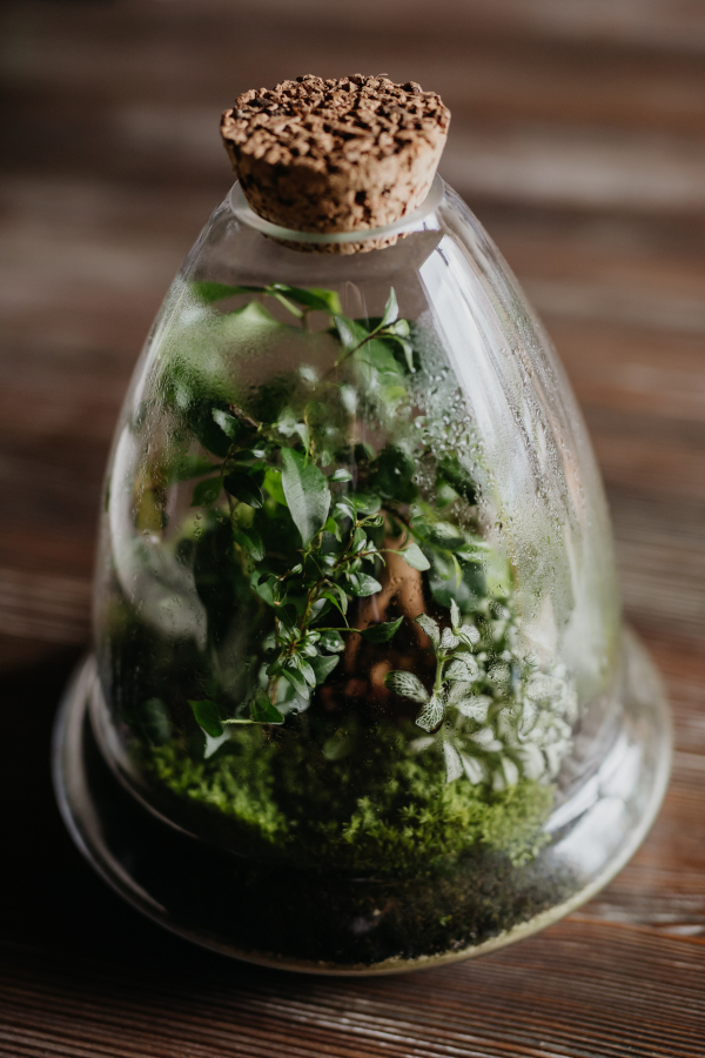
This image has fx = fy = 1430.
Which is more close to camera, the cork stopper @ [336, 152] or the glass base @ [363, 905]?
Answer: the cork stopper
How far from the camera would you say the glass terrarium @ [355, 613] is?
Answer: 43.0 cm.
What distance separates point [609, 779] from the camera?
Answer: Its depth is about 50.5 cm.
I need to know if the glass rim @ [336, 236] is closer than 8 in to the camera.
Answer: no
